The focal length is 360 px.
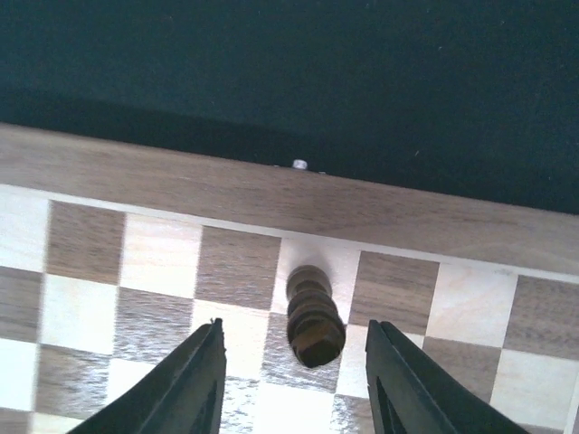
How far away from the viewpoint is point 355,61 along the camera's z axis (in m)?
0.152

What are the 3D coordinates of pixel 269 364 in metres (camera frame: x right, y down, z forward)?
(-0.007, 0.059, 0.141)

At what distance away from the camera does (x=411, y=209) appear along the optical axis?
0.133 metres

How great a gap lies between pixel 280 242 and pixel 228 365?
0.054 metres

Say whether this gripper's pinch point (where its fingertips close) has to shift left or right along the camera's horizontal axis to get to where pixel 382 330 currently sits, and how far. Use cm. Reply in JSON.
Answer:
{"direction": "right", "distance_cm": 2.0}

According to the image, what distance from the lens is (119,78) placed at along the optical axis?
15.6 cm

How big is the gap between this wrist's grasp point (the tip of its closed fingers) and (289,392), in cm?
5.9

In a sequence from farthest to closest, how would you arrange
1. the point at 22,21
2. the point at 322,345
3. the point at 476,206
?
the point at 22,21 → the point at 476,206 → the point at 322,345

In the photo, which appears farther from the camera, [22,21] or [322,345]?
[22,21]

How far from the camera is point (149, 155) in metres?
0.135

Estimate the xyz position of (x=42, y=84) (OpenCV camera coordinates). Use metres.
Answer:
(-0.109, -0.060, 0.157)

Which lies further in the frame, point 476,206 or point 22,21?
point 22,21

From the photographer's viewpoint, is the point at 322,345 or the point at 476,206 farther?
the point at 476,206

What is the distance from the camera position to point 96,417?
0.174 ft

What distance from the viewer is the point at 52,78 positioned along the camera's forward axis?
0.157 metres

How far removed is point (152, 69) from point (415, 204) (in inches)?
4.94

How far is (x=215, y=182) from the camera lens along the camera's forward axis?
13.5 cm

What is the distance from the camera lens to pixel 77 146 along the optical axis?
13.5 cm

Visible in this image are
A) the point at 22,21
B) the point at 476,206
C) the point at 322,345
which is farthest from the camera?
the point at 22,21

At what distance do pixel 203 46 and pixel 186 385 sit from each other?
0.455 feet

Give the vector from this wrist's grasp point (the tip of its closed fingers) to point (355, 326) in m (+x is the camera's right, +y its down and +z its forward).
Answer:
(0.025, 0.009, 0.043)

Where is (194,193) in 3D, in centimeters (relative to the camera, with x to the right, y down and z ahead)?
(-3.5, -0.9, 13.5)

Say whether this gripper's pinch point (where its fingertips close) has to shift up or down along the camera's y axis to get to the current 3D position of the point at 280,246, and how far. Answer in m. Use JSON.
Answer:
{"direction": "up", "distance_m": 0.022}

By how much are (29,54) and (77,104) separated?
0.099ft

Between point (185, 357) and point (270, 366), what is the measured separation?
78 mm

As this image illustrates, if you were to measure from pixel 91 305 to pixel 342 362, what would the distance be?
10.3cm

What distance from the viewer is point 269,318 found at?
139mm
